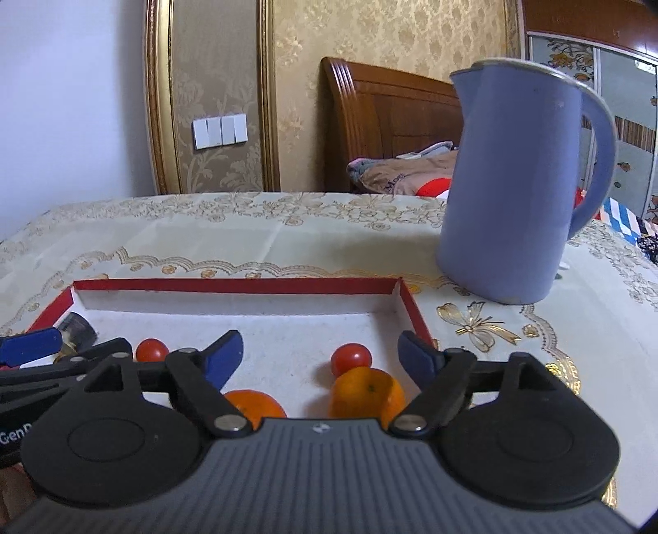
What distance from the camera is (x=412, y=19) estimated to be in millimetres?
1162

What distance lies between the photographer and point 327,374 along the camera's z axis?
0.660 feet

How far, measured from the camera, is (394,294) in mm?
246

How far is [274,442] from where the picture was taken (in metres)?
0.051

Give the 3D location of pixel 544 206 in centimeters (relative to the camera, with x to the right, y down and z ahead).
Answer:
(20.6, -4.9, 22.4)

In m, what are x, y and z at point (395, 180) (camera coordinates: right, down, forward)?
(0.243, -0.255, 0.943)

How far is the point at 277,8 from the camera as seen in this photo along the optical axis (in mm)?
807

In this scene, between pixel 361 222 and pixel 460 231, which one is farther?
pixel 361 222

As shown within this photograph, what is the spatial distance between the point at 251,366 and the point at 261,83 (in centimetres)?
93.4

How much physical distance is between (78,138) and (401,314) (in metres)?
0.980

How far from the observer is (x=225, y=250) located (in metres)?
0.364

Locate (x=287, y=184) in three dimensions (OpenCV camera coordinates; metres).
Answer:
(-0.123, -0.281, 1.121)

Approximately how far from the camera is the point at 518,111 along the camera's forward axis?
0.203m

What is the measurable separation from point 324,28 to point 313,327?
1184 millimetres

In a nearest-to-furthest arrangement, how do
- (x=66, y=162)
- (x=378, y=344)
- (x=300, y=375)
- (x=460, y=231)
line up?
(x=300, y=375) → (x=378, y=344) → (x=460, y=231) → (x=66, y=162)

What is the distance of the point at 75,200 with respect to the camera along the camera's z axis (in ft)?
2.340

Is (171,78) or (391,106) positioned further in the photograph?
(391,106)

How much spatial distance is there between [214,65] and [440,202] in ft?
2.500

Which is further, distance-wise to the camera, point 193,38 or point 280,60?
point 280,60

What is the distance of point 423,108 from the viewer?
131.1cm

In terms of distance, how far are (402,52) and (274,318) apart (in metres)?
1.502

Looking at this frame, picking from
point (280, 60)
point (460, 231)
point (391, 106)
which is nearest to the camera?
point (460, 231)

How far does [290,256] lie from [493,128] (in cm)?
25.3
